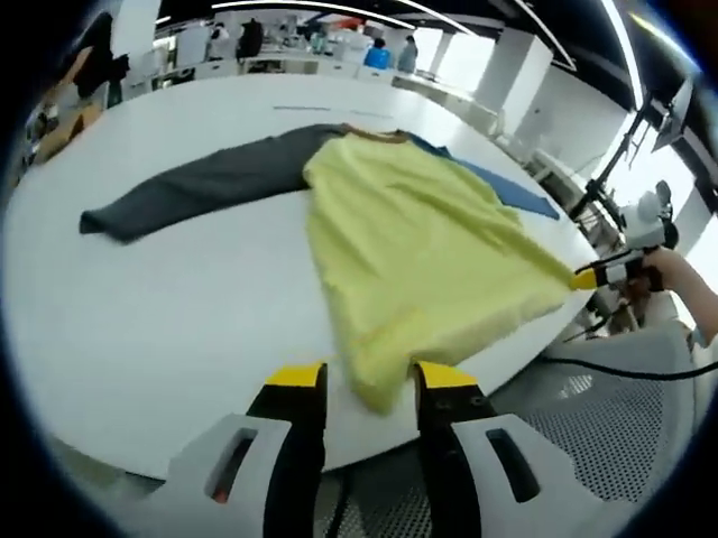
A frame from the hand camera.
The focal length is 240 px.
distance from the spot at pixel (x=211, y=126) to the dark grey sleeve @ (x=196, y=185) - 0.211 m
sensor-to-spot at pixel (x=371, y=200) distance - 0.247 m
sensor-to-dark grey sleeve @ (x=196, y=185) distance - 0.193 m
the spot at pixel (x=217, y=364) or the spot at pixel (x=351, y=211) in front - the spot at pixel (x=217, y=364)
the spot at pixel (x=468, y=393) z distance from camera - 0.077 m
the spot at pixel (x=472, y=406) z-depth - 0.069 m
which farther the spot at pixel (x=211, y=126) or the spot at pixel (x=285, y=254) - the spot at pixel (x=211, y=126)
